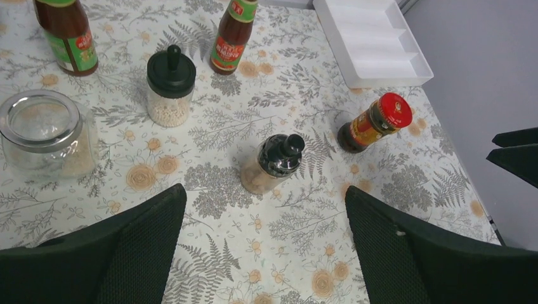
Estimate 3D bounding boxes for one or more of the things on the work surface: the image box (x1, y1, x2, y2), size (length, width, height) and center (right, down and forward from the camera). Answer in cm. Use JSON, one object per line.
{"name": "glass shaker bottle", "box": [147, 45, 196, 127], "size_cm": [5.7, 5.6, 14.0], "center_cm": [-13.9, -8.6, 38.5]}
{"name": "glass shaker bottle", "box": [240, 134, 305, 194], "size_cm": [5.6, 5.0, 14.4], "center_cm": [-0.2, 2.2, 39.5]}
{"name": "clear glass jar", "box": [147, 85, 194, 127], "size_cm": [5.9, 2.3, 7.9], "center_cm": [-14.8, -6.1, 40.6]}
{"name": "clear glass jar", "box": [240, 155, 291, 195], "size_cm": [5.9, 2.3, 8.0], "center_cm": [-1.8, 4.3, 41.6]}

